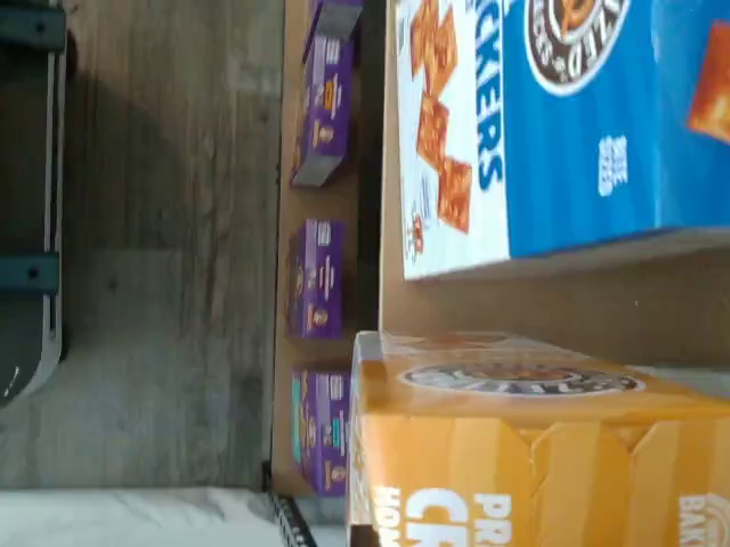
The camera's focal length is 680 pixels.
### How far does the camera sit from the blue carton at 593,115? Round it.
18 cm

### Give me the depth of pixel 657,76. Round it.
15 cm

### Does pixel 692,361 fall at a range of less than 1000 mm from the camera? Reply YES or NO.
YES

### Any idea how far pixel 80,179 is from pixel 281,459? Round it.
50 cm

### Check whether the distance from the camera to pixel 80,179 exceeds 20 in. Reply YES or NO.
YES

